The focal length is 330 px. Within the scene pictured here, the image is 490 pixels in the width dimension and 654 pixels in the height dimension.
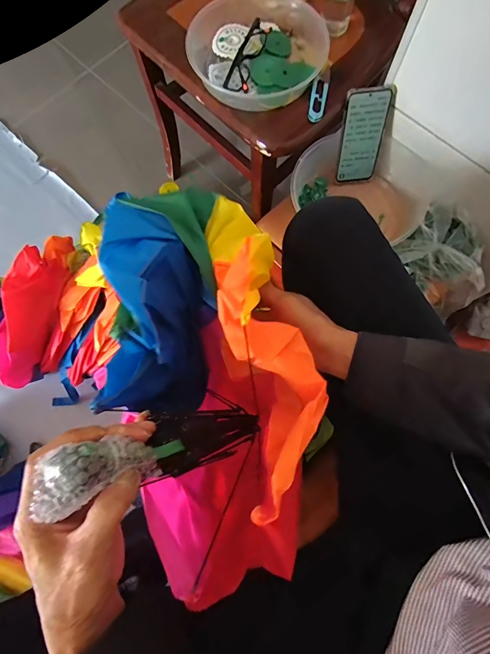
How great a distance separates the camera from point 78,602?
23.7 cm

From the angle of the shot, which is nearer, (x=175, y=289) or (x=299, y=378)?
(x=299, y=378)

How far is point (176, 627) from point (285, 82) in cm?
72.7

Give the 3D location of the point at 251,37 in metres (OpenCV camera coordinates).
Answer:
(0.010, -0.489, 0.565)

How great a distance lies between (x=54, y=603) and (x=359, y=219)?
48.9cm

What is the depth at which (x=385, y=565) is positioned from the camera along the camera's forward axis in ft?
1.186

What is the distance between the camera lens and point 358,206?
0.448 meters

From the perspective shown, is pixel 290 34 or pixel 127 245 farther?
pixel 290 34

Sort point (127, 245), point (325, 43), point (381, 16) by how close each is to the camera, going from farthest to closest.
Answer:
point (381, 16), point (325, 43), point (127, 245)

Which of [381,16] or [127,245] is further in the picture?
[381,16]

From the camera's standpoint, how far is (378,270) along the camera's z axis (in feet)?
1.460

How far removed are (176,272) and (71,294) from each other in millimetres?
425

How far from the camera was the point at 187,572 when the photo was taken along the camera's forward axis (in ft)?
0.981

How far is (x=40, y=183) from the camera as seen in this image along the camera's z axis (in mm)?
1003

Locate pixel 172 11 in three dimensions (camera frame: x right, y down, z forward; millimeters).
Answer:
(-130, -568, 602)

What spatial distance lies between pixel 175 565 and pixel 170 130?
908mm

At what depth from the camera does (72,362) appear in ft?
2.448

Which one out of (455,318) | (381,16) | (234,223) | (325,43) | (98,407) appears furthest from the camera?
(455,318)

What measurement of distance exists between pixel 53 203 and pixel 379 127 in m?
0.908

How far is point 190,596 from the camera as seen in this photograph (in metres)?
0.283

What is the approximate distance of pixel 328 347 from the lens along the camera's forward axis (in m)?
0.388

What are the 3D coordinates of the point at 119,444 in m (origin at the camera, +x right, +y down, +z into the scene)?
(-0.099, 0.093, 0.263)

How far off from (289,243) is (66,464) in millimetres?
379
